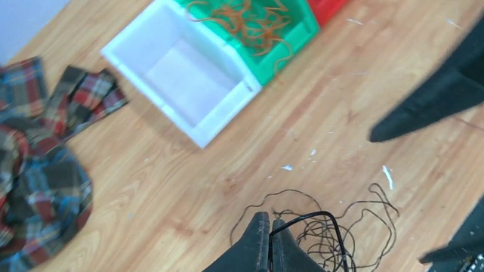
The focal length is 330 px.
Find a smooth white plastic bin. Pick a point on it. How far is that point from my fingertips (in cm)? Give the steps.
Where the fingertips would meet: pixel (270, 222), depth: about 14.9 cm
Smooth white plastic bin: pixel (187, 70), depth: about 50.2 cm
Ahead = object depth - fingertip depth = 50.2 - 14.9 = 35.3 cm
Right of the fingertips: about -13.0 cm
Down from the fingertips: about -19.0 cm
Total distance = sqrt(ahead^2 + right^2 + down^2) = sqrt(35.3^2 + (-13.0)^2 + (-19.0)^2) = 42.1 cm
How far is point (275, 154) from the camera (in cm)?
46.3
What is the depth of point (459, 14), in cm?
48.8
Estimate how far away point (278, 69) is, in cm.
46.3
